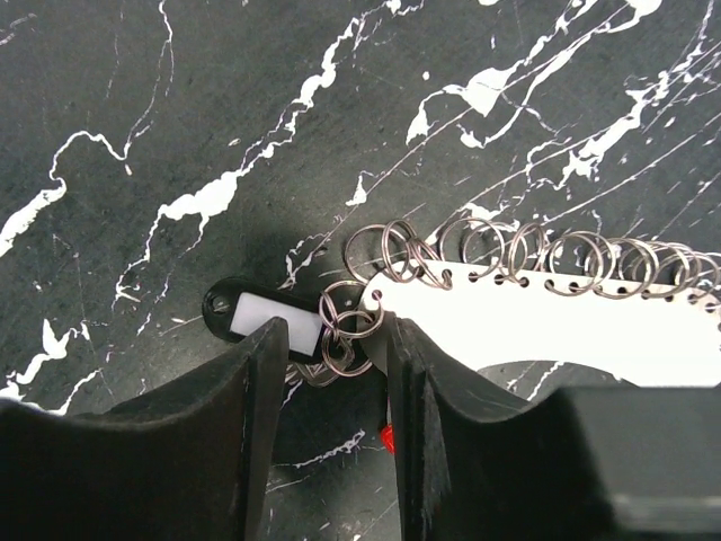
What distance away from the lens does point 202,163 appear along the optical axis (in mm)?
152

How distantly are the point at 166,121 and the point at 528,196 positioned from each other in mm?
133

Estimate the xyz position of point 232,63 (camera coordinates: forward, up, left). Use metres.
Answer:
(0.153, 0.073, 0.045)

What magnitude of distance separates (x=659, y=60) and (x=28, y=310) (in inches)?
9.86

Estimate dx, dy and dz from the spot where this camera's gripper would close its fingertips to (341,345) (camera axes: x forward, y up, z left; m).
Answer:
(0.009, -0.008, -0.001)

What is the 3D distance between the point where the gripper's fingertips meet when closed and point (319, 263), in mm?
24

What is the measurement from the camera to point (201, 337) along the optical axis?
0.15 m

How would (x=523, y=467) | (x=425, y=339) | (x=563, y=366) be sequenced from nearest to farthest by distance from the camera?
(x=523, y=467)
(x=425, y=339)
(x=563, y=366)

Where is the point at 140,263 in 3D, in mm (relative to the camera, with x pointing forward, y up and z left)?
(150, 4, 75)

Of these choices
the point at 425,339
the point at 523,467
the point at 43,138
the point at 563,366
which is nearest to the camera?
the point at 523,467

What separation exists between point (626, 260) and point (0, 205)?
226 mm

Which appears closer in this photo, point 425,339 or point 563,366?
point 425,339

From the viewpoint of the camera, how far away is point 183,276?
15.2cm

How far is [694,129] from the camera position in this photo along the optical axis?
17.6 cm

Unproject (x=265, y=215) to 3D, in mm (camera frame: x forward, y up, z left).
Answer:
(155, 21, 34)

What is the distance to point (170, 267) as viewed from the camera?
15.2 cm

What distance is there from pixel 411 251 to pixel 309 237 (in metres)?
0.04

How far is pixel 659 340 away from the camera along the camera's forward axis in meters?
0.17

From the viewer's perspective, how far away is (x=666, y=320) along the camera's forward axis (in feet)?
0.56

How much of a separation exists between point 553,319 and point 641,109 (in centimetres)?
9.1

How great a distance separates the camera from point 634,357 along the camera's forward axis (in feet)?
0.56

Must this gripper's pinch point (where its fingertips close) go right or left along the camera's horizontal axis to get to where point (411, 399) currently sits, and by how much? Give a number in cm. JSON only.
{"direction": "right", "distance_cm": 1.9}

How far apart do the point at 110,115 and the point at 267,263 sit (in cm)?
7.2

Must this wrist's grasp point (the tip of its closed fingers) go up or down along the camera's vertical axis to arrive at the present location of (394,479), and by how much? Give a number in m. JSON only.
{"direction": "down", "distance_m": 0.059}

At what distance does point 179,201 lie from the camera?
0.15 meters

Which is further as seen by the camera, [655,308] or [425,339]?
[655,308]

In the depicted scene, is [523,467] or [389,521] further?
[389,521]
